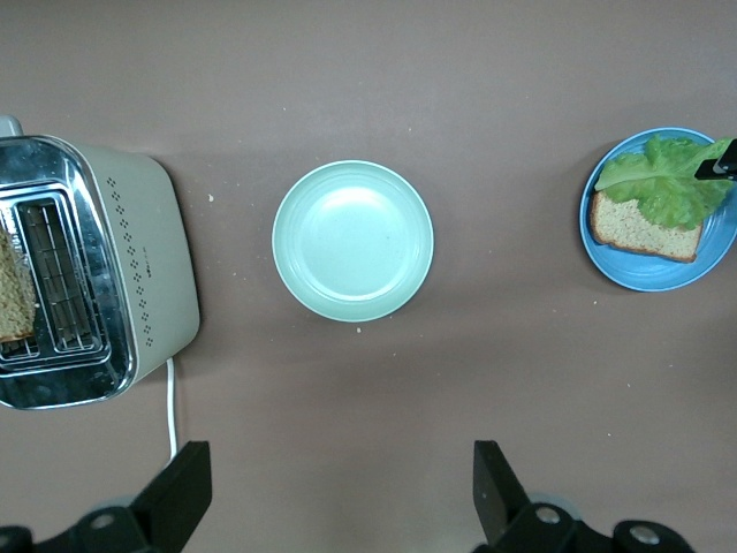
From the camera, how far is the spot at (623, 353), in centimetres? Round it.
59 cm
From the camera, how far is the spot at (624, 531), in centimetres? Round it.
10 cm
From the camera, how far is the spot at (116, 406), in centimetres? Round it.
61 cm
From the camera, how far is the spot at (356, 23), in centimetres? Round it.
52 cm
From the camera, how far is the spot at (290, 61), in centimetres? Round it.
53 cm
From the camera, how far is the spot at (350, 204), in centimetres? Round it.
55 cm
